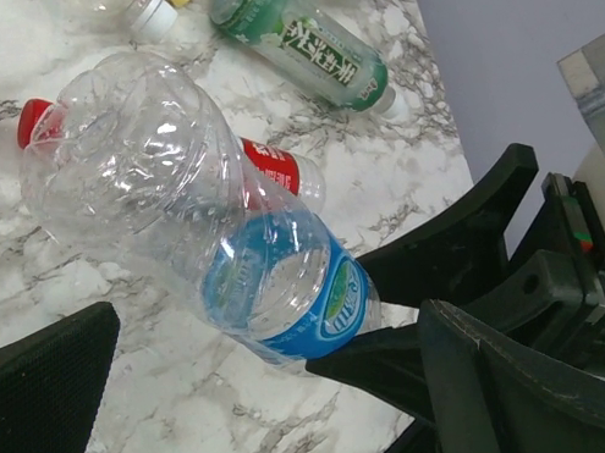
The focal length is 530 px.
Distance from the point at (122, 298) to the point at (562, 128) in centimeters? about 59.1 centimetres
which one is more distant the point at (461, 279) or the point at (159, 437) the point at (159, 437)
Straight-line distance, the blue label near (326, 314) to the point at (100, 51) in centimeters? about 28.1 centimetres
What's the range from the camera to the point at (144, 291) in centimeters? about 37.5 centimetres
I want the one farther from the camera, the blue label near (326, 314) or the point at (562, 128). the point at (562, 128)
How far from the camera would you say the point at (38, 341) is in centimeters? about 10.8 centimetres
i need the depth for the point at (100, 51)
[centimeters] about 38.6 centimetres
